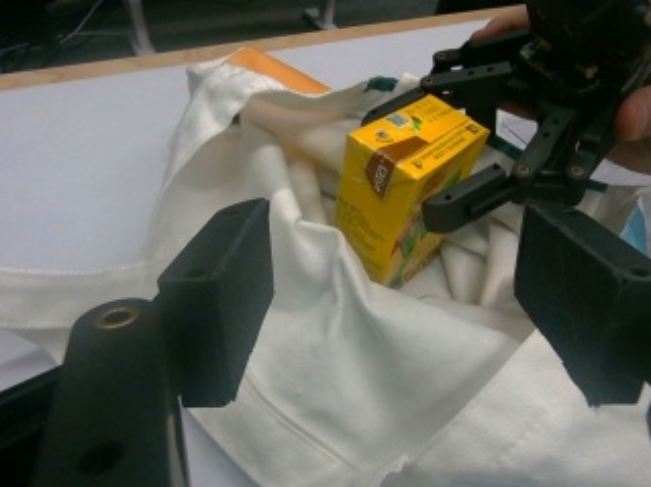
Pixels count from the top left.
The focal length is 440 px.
the carton at (405, 184) camera range: 19.5 centimetres
depth at the spot at pixel (645, 373): 7.4 centimetres
sensor-to-spot at pixel (211, 357) distance: 7.8 centimetres
distant one of the spot at pixel (176, 25), the spot at pixel (452, 384): the spot at pixel (176, 25)
depth reading for the spot at pixel (241, 345): 8.6 centimetres
distance between the carton at (405, 184) and the spot at pixel (211, 357): 13.7 centimetres
